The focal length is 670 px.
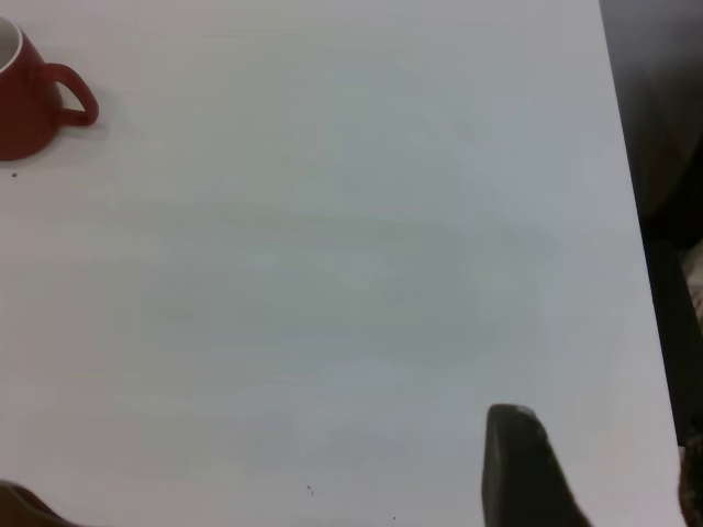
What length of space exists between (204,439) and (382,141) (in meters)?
0.290

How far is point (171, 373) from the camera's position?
48.1cm

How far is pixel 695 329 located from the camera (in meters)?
0.747

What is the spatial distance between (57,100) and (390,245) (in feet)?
0.976

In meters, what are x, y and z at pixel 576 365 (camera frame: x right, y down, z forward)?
(0.170, 0.071, 0.497)

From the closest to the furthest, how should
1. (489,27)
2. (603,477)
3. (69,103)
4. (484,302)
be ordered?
(603,477)
(484,302)
(69,103)
(489,27)

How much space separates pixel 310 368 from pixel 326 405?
30 millimetres

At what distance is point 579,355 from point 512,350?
0.163 feet

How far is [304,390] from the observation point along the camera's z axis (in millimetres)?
479

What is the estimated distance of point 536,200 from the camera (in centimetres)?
56.1

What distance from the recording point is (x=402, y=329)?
50.3 centimetres

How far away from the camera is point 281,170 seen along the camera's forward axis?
0.565m

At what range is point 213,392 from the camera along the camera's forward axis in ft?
1.560

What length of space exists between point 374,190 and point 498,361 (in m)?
0.174

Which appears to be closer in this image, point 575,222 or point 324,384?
point 324,384

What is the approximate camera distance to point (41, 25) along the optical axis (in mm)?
626

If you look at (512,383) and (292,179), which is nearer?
(512,383)

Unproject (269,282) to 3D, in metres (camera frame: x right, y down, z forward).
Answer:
(-0.059, 0.011, 0.516)

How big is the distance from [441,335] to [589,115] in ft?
0.852

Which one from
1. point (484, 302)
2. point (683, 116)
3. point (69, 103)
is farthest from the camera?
point (683, 116)

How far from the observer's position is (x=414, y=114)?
1.961ft

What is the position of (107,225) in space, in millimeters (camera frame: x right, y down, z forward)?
(-189, -35, 533)

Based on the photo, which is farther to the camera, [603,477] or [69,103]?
[69,103]
